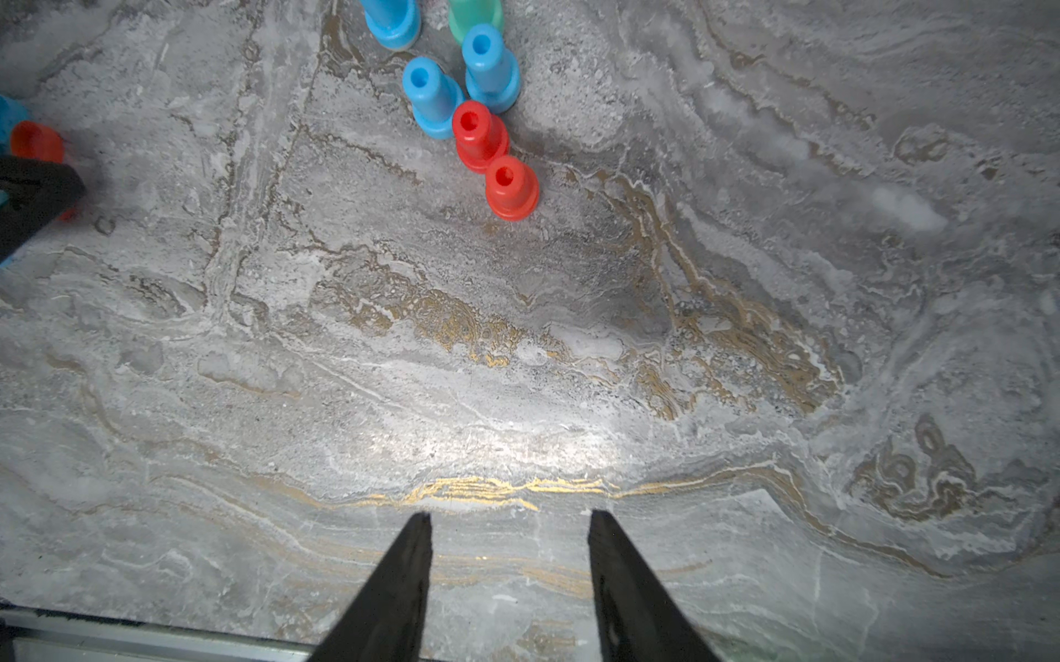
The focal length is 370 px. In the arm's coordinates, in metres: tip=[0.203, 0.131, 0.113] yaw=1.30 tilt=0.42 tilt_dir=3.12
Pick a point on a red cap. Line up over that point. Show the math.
Red cap: pixel (513, 189)
Going straight down, the gripper lands at: (538, 411)
Gap right in the image ≈ -0.009 m
Gap up in the image ≈ 0.100 m
Image right, in the arm's axes = (cos(yaw), sin(yaw)) = (cos(1.30), sin(1.30)) = (0.267, 0.964)
Image up, in the arm's axes = (-sin(yaw), cos(yaw)) = (-0.964, 0.267)
Move = gap right * image right + gap up * image up = -0.009 * (0.267, 0.964) + 0.100 * (-0.964, 0.267) = (-0.099, 0.018) m
Target = tip + move = (0.203, 0.131) + (-0.099, 0.018) = (0.104, 0.149) m
Length of the move = sqrt((-0.099)^2 + 0.018^2) = 0.101 m
Lined up already (within 0.02 m)? 0.101 >= 0.02, so no
